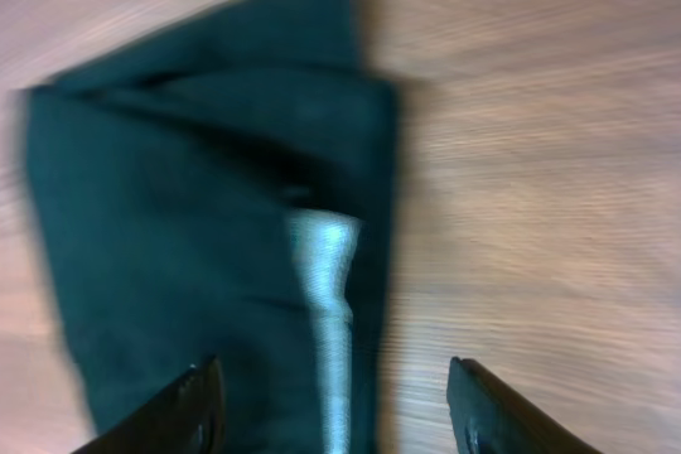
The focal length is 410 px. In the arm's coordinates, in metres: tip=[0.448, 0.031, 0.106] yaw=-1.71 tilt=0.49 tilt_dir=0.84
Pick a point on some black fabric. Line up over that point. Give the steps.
Black fabric: at (221, 126)
Spot straight below the gripper: (442, 262)
Offset right in the image: about -0.127 m
Offset up in the image: about 0.067 m
Image right, in the arm's axes = (cos(yaw), sin(yaw)) = (cos(-1.71), sin(-1.71)) = (-0.139, -0.990)
Image up, in the arm's axes = (-sin(yaw), cos(yaw)) = (0.990, -0.139)
Move = offset right * image right + offset up * image up = -0.127 * (-0.139, -0.990) + 0.067 * (0.990, -0.139) = (0.084, 0.116) m
New position = tip + move = (0.448, 0.031) + (0.084, 0.116) = (0.532, 0.147) m
Distance to move = sqrt(0.084^2 + 0.116^2) = 0.143 m
Lined up to begin with (within 0.02 m)? 0.143 >= 0.02, so no
